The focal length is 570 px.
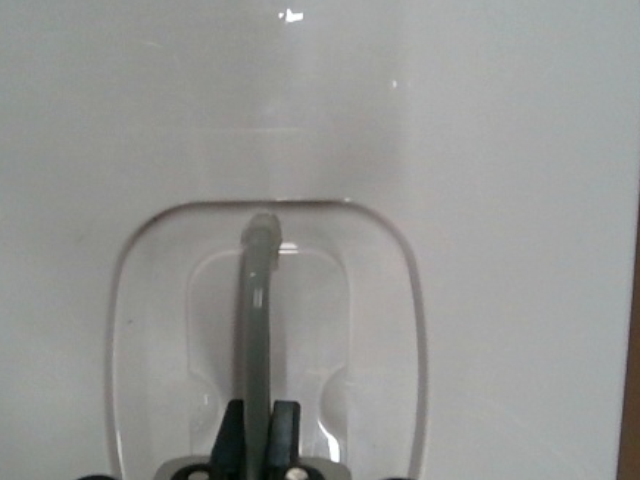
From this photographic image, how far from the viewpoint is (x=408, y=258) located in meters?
0.16

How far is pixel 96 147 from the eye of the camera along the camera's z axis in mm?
148

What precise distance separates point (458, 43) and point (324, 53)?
0.119 ft

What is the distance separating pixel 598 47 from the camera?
15.8 centimetres

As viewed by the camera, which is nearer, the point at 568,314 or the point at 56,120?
the point at 56,120

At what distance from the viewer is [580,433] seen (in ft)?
0.57

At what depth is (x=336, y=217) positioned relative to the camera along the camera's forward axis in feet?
0.52

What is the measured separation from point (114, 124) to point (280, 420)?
8.8 cm

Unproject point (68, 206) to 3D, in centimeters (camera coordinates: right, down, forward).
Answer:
(-6.8, -0.9, 15.0)

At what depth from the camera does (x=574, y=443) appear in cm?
17.4

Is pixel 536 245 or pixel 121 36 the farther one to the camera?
pixel 536 245

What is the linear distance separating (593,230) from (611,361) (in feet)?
0.13

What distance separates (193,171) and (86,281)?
0.04 m

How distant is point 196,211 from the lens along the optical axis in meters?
0.15

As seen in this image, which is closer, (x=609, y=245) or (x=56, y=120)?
(x=56, y=120)

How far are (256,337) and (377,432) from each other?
52 mm

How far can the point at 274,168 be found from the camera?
0.15 meters

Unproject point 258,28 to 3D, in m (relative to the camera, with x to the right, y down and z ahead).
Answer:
(-0.016, -0.054, 0.145)

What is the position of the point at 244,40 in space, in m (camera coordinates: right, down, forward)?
(-0.019, -0.051, 0.145)

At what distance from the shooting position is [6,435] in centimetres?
16.0

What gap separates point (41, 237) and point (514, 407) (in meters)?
0.14
